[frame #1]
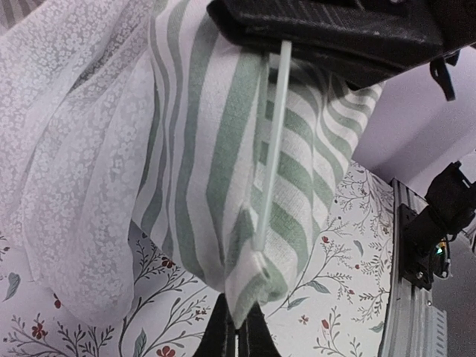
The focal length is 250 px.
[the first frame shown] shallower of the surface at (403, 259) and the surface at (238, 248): the surface at (238, 248)
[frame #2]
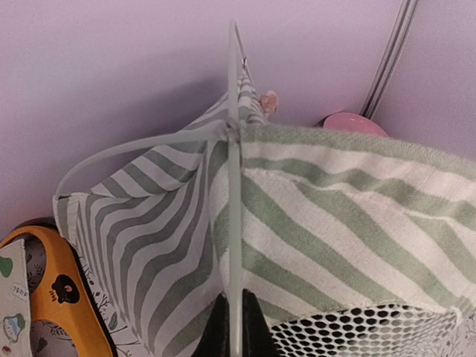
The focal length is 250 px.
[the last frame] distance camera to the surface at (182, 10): 28.3 cm
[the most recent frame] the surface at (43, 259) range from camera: 32.6 cm
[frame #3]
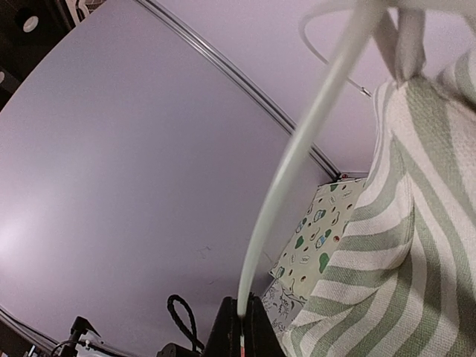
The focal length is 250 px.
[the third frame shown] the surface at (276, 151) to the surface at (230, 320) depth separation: 70.1 cm
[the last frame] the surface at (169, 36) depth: 65.2 cm
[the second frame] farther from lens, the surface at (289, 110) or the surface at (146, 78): the surface at (289, 110)
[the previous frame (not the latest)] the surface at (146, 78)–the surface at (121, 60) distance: 4.9 cm
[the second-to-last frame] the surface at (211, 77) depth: 38.7 cm
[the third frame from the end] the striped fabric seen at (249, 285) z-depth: 6.5 cm
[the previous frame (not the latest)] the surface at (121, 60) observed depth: 29.6 cm
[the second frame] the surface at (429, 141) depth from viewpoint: 52.1 cm
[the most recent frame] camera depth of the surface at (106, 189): 59.9 cm
